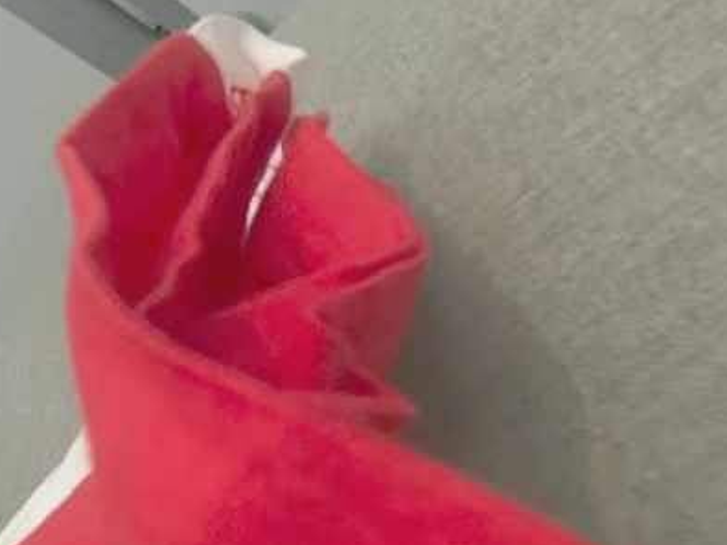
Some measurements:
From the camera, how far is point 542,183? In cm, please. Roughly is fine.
14 cm
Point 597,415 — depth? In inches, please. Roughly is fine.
4 in
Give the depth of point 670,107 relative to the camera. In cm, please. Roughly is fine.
13 cm
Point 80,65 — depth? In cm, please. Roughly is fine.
56 cm
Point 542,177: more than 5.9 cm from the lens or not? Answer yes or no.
yes
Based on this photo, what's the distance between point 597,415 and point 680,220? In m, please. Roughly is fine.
0.03 m
